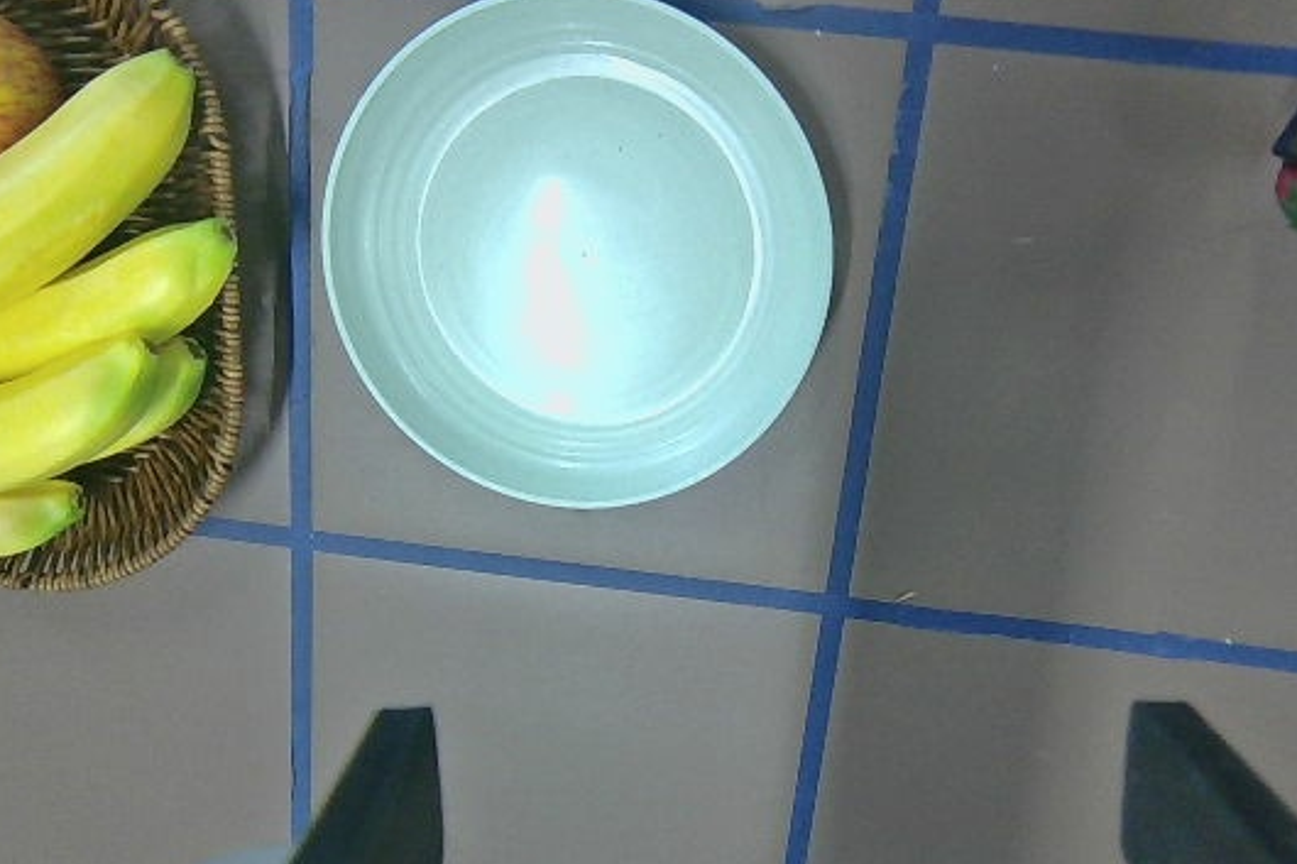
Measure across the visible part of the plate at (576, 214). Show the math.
Actual span: about 19.5 cm
Opposite edges: (324, 247), (830, 247)
Apparent span = 830 - 324 = 506 px
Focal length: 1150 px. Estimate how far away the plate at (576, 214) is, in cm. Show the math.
Depth = focal length * actual span / apparent span = 1150 * 19.5 / 506 = 44.3 cm
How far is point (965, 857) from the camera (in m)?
0.526
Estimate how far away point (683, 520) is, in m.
0.489
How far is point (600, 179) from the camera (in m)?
0.443
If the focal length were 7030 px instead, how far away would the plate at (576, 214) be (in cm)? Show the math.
Depth = focal length * actual span / apparent span = 7030 * 19.5 / 506 = 270.9 cm
